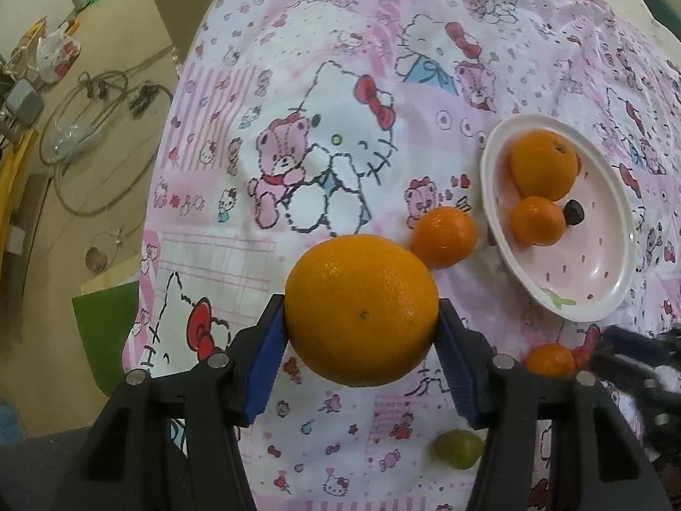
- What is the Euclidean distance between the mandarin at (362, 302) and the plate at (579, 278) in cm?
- around 23.4 cm
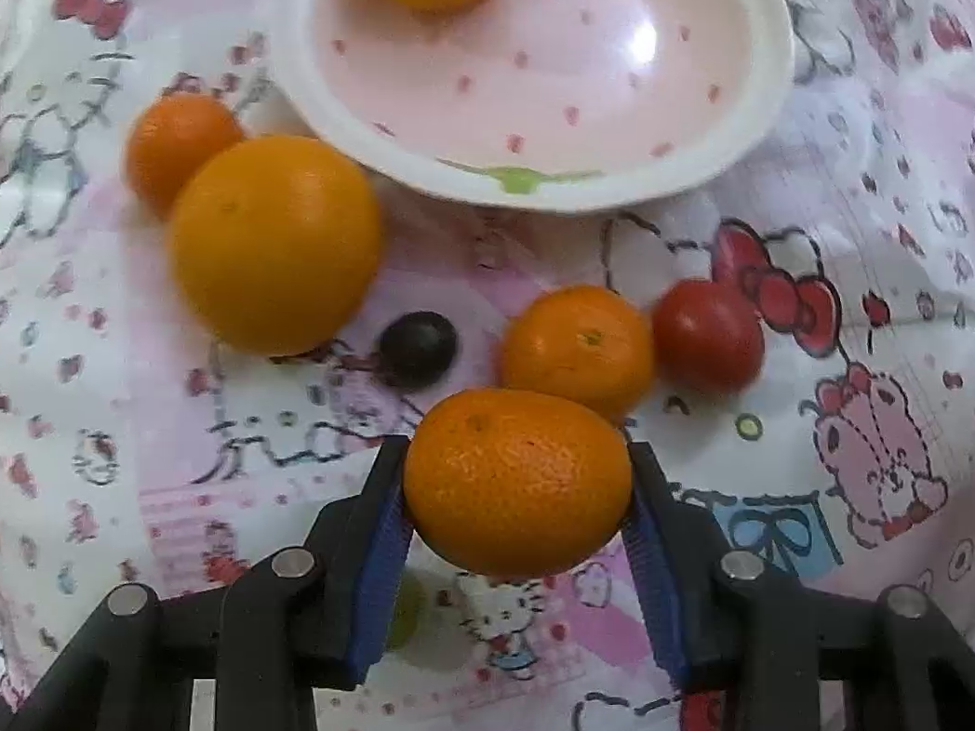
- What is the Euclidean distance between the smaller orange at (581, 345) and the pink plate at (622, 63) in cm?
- around 12.3 cm
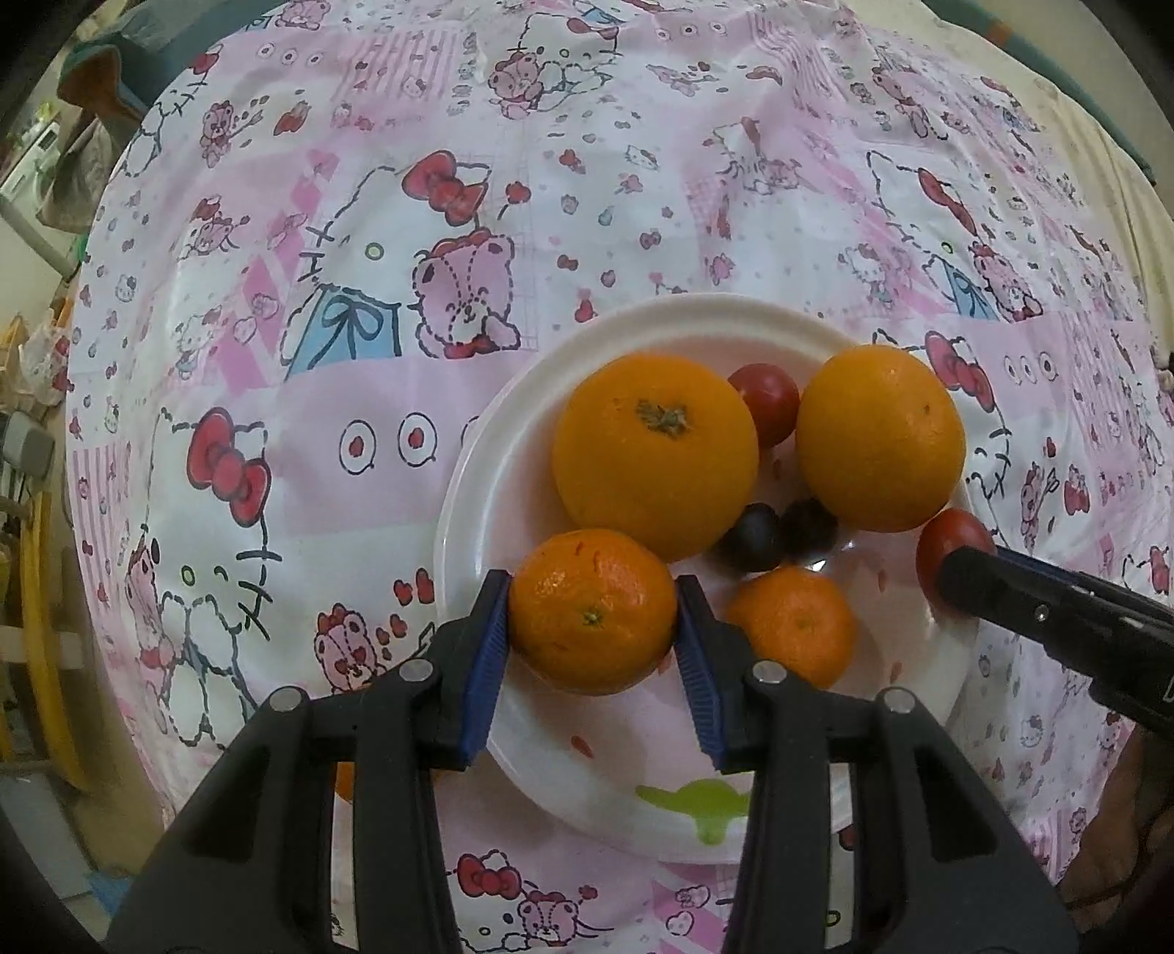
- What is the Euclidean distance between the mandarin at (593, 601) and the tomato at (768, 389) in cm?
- around 9.5 cm
